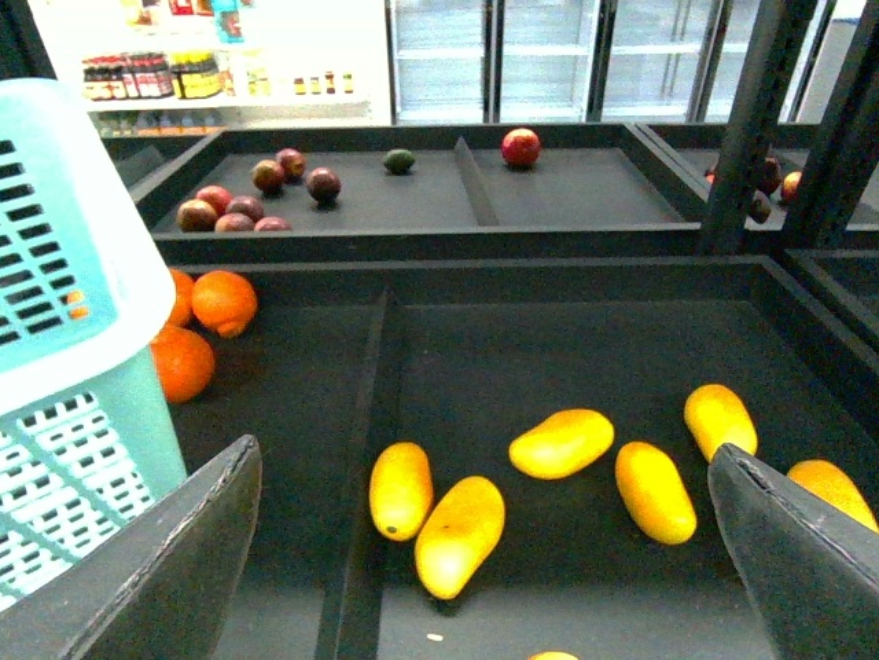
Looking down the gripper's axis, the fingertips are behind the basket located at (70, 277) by 31.2 cm.
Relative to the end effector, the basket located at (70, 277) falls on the left.
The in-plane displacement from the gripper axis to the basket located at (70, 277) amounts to 29.7 cm left and 10.2 cm down.
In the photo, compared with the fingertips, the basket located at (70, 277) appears higher.
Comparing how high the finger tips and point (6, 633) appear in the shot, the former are higher.
